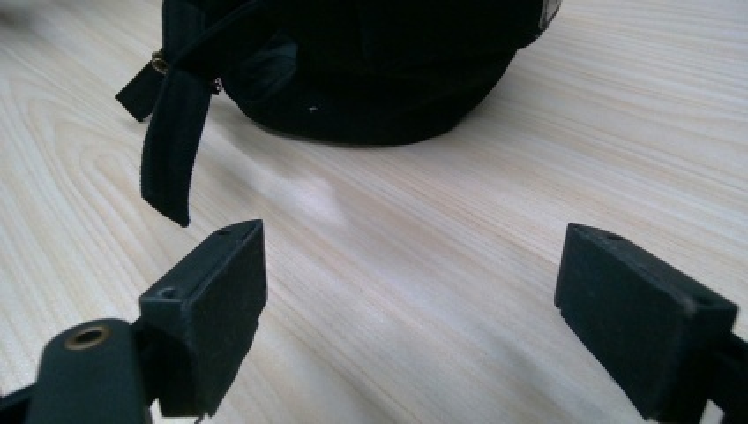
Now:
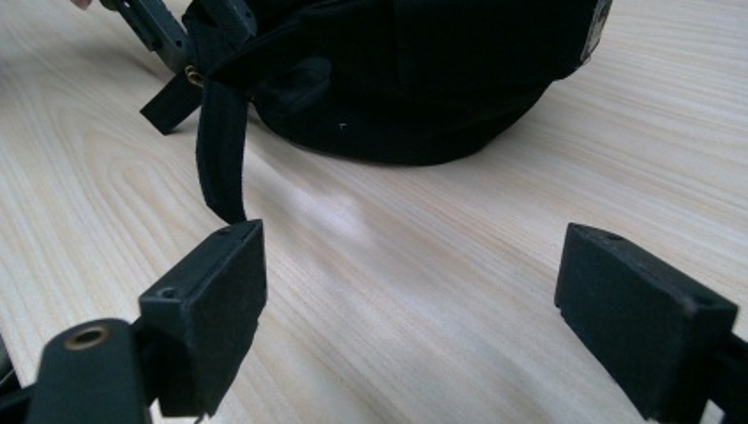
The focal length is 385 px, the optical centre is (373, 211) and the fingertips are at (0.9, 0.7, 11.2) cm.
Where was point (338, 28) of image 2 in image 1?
[300, 4]
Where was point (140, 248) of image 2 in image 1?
[112, 233]
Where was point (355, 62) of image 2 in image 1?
[319, 39]
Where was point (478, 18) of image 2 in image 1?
out of view
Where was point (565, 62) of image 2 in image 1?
[525, 30]
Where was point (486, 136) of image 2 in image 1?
[456, 115]
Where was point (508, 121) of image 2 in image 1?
[475, 97]
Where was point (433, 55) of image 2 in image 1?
[393, 27]
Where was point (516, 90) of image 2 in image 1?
[479, 62]
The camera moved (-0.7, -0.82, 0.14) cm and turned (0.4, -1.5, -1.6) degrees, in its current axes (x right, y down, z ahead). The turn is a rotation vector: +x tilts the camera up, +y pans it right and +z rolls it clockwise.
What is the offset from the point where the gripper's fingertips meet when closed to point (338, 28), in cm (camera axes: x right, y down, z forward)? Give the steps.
Match in image 1: (300, 4)
Lens distortion: small
Without the rotation = (300, 4) rotated by (-0.4, 1.5, 1.6) degrees = (316, 7)
Disparity in x = 316 − 338 = -22 px
Pixels from centre = 316 − 373 = -57 px
Depth = (focal length × move right − pixels from centre × move ahead) / disparity = (385 × (-0.7) − (-57) × 0.14) / (-22) = (-269.5 − (-7.98)) / (-22) = -261.52 / (-22) = 11.9 cm
Right of the camera = (x − centre x) × depth / focal length = (338 − 373) × 11.9 / 385 = -1.1 cm
Down from the camera = (y − centre y) × depth / focal length = (28 − 211) × 11.9 / 385 = -5.7 cm
Offset = (right, down, depth) − fingertips = (-1.1, -5.7, 11.9) − (0.9, 0.7, 11.2) = (-2.0, -6.4, 0.7) cm
Between the fingers? no
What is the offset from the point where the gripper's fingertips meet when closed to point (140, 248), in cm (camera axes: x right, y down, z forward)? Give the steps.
Match in image 1: (112, 233)
Lens distortion: small
Without the rotation = (112, 233) rotated by (-0.4, 1.5, 1.6) degrees = (126, 228)
Disparity in y = 228 − 248 = -20 px
Pixels from centre = 228 − 211 = 17 px
Depth = (focal length × move down − pixels from centre × move ahead) / disparity = (385 × (-0.82) − 17 × 0.14) / (-20) = (-315.7 − 2.38) / (-20) = -318.08 / (-20) = 15.9 cm
Right of the camera = (x − centre x) × depth / focal length = (140 − 373) × 15.9 / 385 = -9.6 cm
Down from the camera = (y − centre y) × depth / focal length = (248 − 211) × 15.9 / 385 = 1.5 cm
Offset = (right, down, depth) − fingertips = (-9.6, 1.5, 15.9) − (0.9, 0.7, 11.2) = (-10.5, 0.8, 4.7) cm
Between the fingers? no
